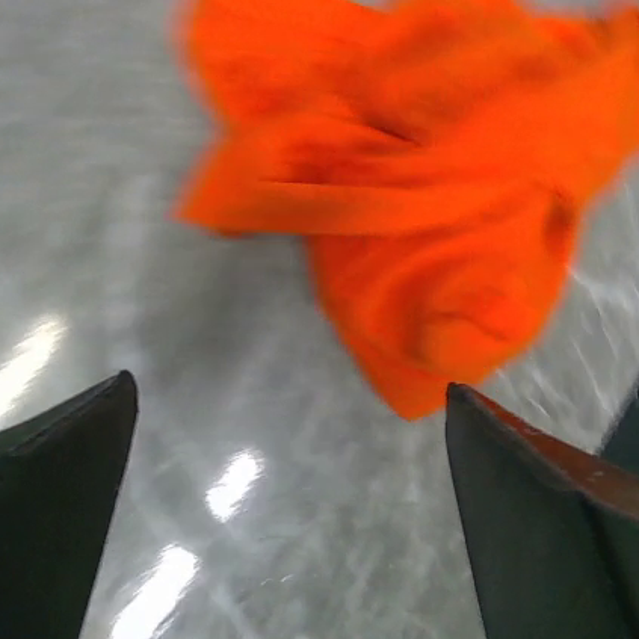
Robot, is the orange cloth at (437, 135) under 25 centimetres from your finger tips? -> yes
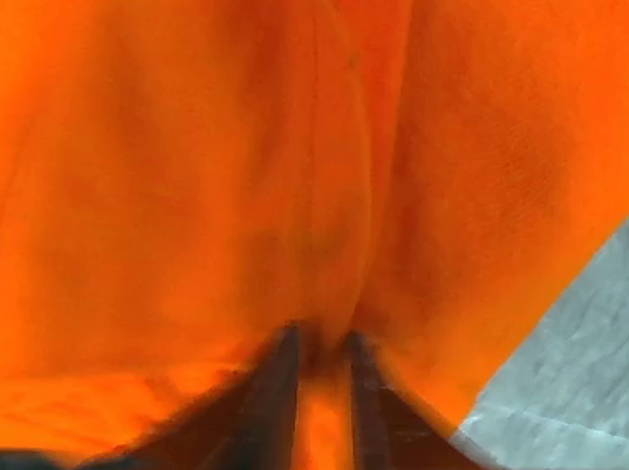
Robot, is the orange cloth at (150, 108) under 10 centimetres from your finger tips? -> yes
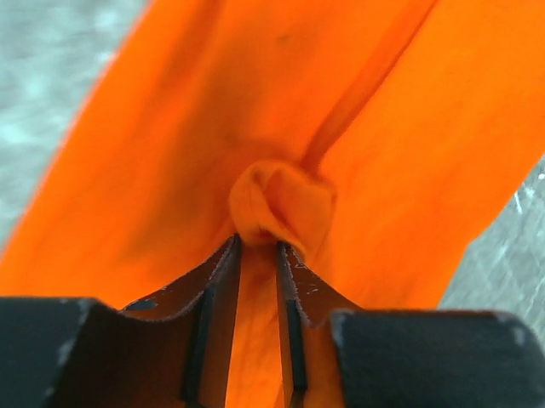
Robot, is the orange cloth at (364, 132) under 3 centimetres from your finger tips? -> no
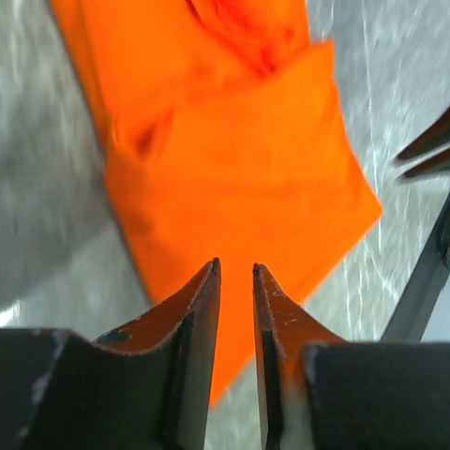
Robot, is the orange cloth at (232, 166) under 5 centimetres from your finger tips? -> no
